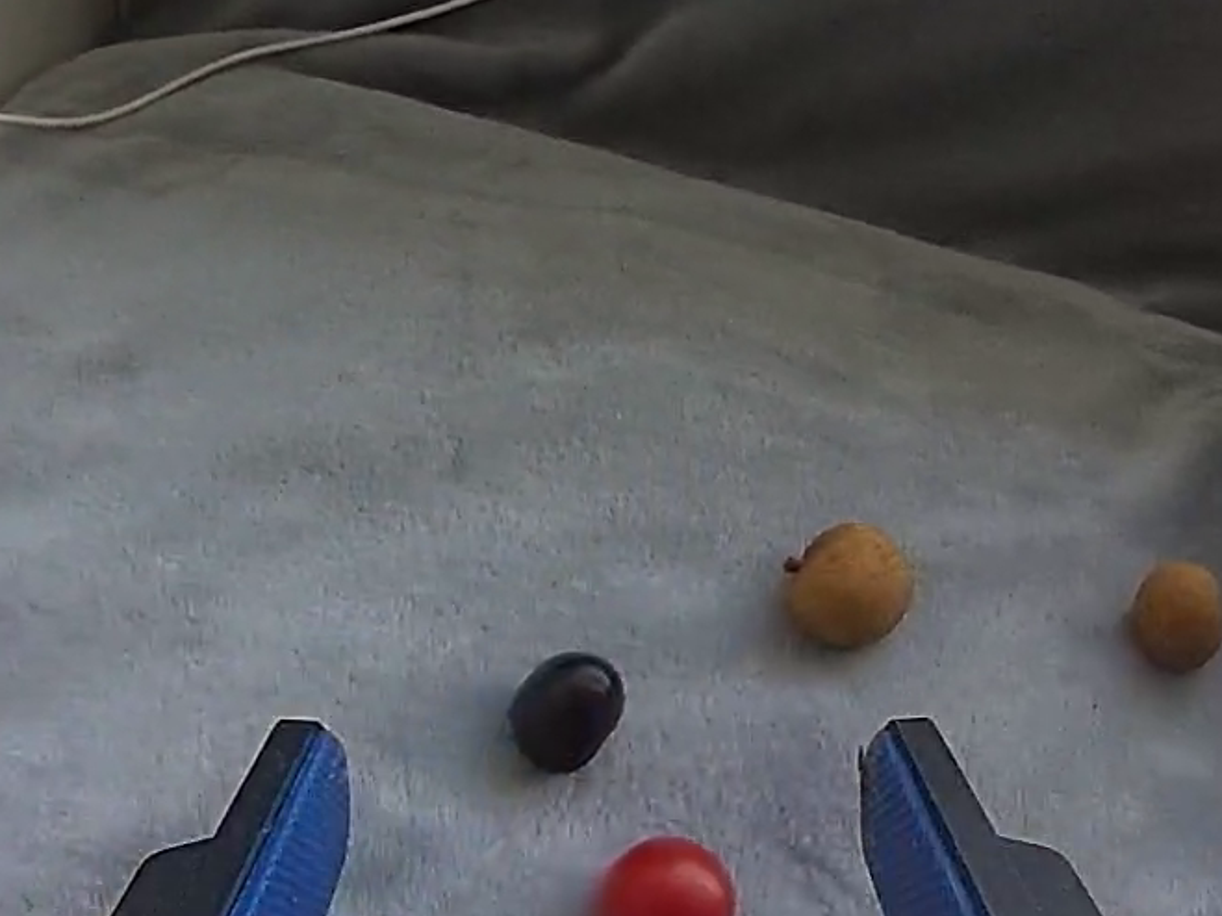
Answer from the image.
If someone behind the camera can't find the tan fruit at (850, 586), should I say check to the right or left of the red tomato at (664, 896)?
Right
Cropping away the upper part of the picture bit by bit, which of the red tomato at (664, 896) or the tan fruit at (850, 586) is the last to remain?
The red tomato
